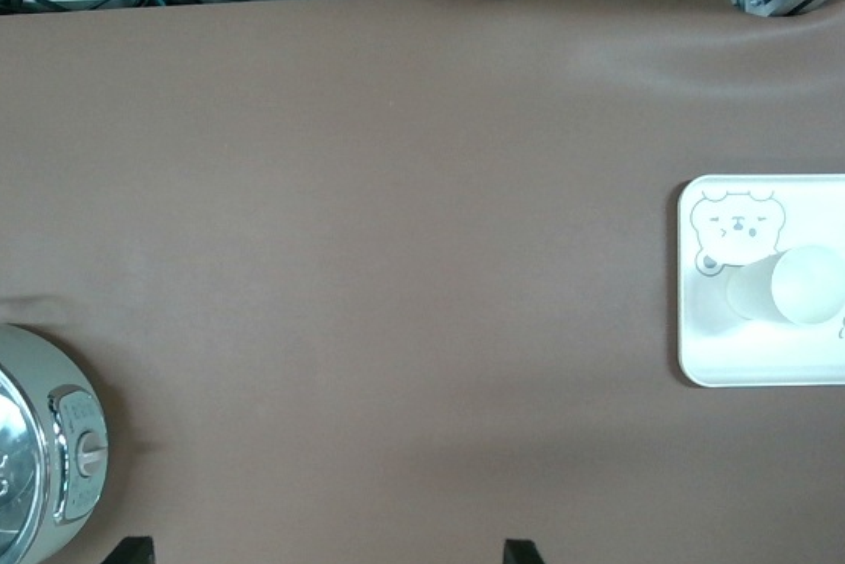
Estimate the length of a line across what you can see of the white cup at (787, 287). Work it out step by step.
Physical size ≈ 6.5 cm
Endpoints: (787, 250), (787, 322)
Size in the image = 322 - 250 = 72 px
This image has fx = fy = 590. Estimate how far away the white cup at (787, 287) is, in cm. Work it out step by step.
Distance from the camera = focal length * physical size / size in the image = 590 * 6.5 / 72 = 53.3 cm
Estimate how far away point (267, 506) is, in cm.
61.5
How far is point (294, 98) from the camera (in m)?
0.612
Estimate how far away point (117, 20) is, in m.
0.607
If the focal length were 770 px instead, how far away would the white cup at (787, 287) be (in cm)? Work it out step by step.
Distance from the camera = focal length * physical size / size in the image = 770 * 6.5 / 72 = 69.5 cm
